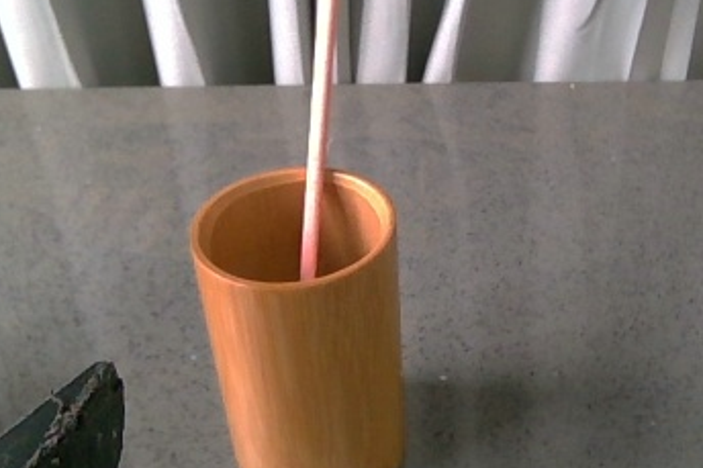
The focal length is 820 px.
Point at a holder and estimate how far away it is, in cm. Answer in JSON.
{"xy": [301, 360], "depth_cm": 30.4}
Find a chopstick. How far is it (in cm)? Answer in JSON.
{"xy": [321, 115], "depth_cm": 34.0}
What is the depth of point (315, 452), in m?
0.33
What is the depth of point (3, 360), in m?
0.44
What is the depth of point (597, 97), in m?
0.68
